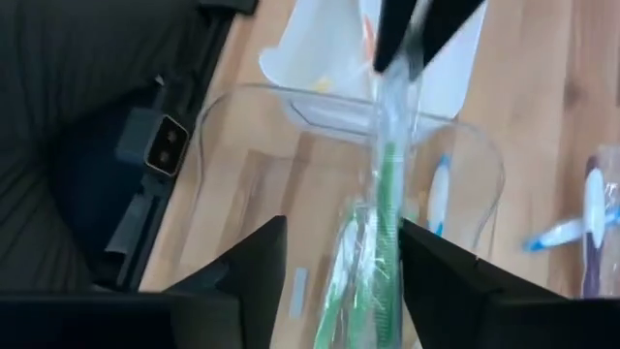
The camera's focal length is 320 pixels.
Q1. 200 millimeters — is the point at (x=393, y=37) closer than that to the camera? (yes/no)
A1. yes

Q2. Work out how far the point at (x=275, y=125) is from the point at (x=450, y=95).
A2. around 147 millimeters

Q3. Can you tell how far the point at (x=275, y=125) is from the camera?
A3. around 288 millimeters

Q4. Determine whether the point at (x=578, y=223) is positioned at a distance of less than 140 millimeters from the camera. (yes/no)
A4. no

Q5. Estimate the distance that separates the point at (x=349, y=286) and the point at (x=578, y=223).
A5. around 189 millimeters

